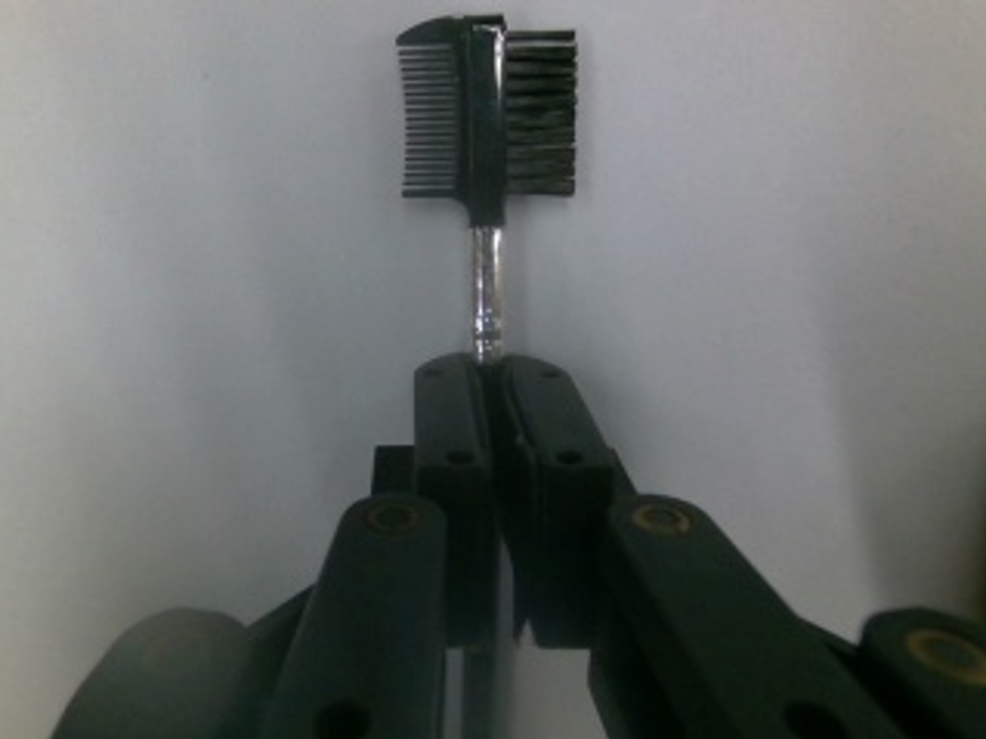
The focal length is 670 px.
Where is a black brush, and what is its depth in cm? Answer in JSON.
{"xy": [486, 72], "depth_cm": 9.6}
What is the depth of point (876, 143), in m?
0.097
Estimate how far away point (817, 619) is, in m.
0.112
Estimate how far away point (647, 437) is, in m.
0.108
